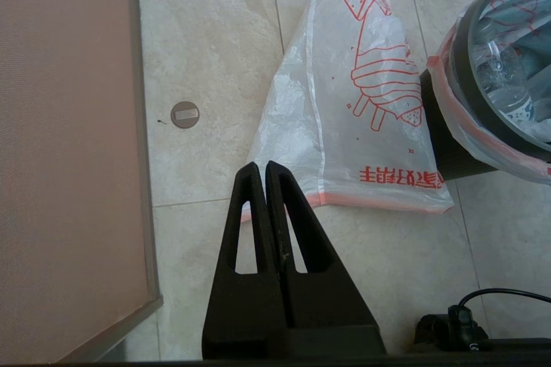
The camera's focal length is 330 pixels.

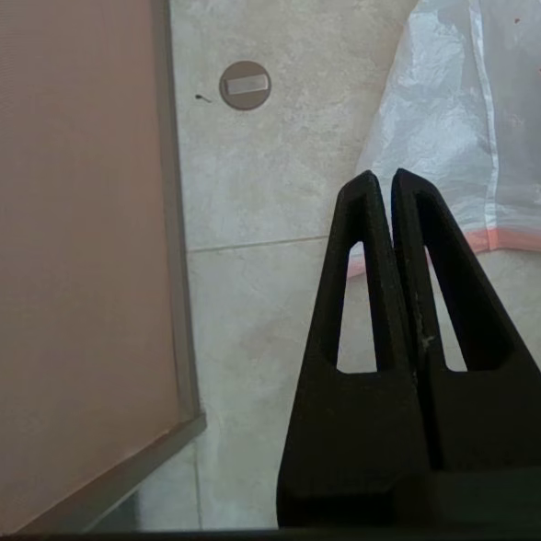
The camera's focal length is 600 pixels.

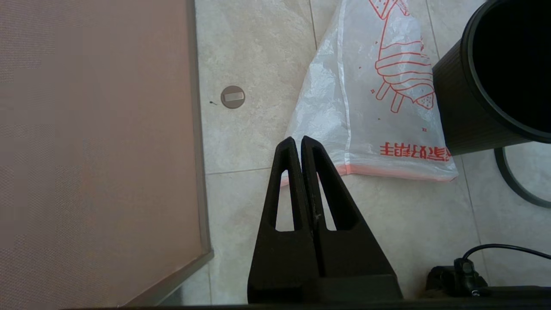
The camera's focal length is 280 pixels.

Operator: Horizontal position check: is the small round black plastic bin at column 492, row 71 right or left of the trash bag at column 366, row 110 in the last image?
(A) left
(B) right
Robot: (B) right
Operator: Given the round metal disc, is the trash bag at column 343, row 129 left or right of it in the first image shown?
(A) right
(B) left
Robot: (A) right
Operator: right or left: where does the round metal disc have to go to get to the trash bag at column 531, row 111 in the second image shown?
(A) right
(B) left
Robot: (A) right
